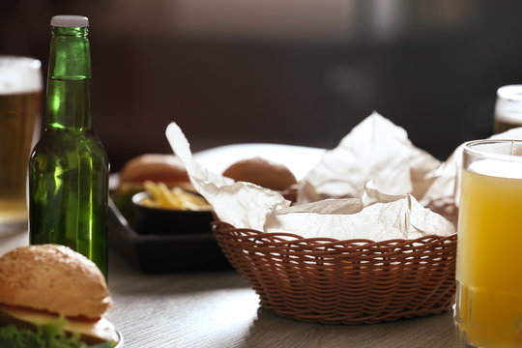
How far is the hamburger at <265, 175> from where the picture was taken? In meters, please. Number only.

1.279

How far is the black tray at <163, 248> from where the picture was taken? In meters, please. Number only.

1.240

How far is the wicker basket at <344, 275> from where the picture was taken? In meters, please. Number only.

1.064

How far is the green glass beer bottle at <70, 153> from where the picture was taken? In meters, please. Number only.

1.067

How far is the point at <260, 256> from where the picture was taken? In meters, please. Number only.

1.087

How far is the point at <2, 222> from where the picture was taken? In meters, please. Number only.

1.365

